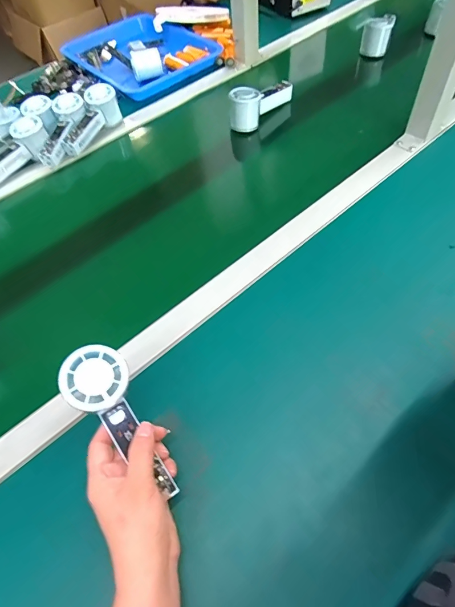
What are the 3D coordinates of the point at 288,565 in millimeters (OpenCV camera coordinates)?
(53, 227, 329)

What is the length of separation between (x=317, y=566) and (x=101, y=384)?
0.25 m

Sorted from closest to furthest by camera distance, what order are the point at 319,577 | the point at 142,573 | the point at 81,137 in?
1. the point at 142,573
2. the point at 319,577
3. the point at 81,137

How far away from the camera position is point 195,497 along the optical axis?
356 mm

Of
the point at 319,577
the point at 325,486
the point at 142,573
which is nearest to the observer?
the point at 142,573

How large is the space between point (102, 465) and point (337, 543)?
21.9 cm

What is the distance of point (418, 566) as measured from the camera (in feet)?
1.06

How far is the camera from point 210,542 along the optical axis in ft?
1.11

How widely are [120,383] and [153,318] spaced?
0.96 meters

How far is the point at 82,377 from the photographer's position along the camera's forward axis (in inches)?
13.18

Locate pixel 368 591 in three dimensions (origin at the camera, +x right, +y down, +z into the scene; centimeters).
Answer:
(11.7, 24.0, 31.6)

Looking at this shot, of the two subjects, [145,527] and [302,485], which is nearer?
[145,527]

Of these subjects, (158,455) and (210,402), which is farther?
(210,402)

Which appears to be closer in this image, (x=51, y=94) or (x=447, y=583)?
(x=447, y=583)

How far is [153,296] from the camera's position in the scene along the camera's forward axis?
1281mm

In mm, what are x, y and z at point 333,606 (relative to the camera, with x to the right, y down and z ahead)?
(88, 250, 314)

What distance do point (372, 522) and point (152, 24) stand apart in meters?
1.13

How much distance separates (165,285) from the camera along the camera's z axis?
129.3 cm

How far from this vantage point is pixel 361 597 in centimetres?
31.4

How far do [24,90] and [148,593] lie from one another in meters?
1.00

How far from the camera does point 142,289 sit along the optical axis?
1.27 metres

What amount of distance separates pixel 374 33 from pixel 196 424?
0.85 meters

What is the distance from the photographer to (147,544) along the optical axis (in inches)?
11.48
